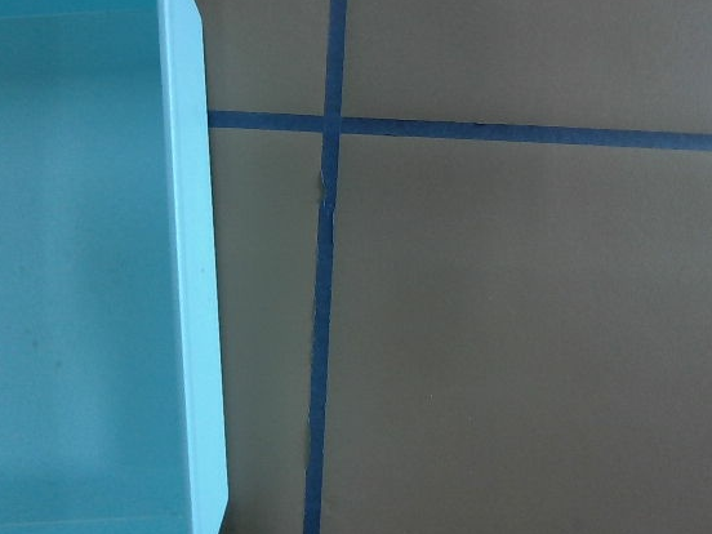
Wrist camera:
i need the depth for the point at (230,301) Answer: 36.3 centimeters.
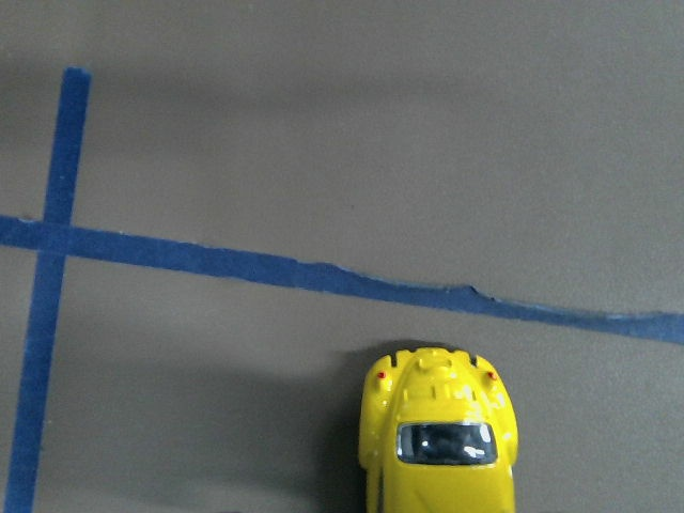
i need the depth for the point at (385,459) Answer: 13.2 centimeters.
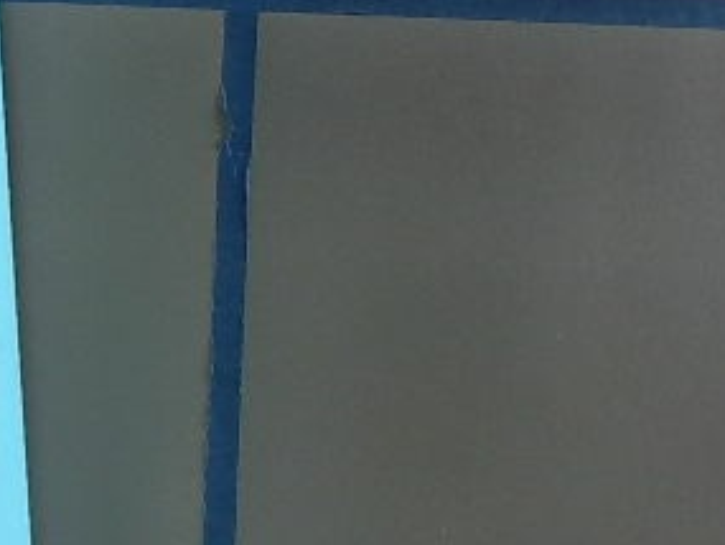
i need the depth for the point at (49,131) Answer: 35.5 centimeters.
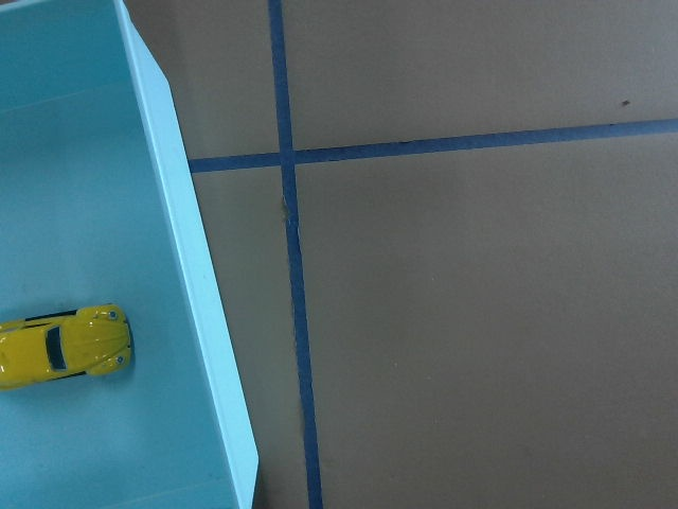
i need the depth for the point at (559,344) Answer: 37.1 centimeters.
